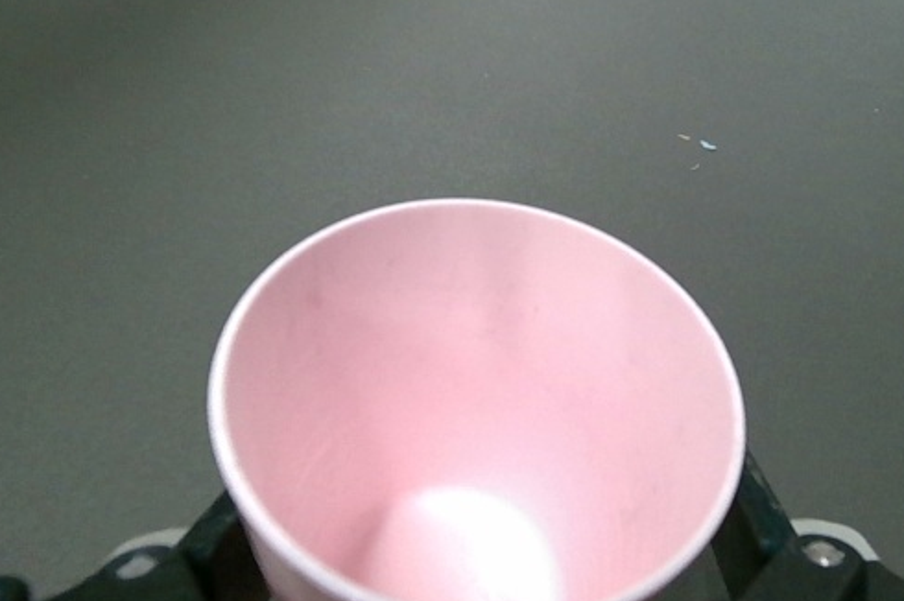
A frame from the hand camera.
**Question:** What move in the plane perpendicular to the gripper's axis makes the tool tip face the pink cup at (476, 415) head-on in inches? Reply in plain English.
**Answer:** Pointing the fingers straight at the pink cup at (476, 415) calls for a shift of 0.2 in to the left and 0.8 in up.

